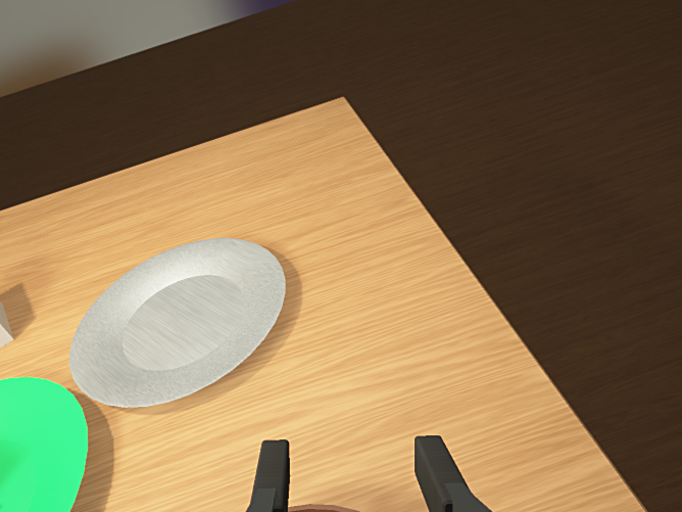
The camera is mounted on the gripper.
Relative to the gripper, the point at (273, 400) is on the left.
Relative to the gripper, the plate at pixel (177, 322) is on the left.
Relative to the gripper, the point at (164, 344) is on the left.
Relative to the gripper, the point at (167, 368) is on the left.
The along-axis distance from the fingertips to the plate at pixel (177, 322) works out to 39.5 cm.
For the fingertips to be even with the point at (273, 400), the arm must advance 29.0 cm.
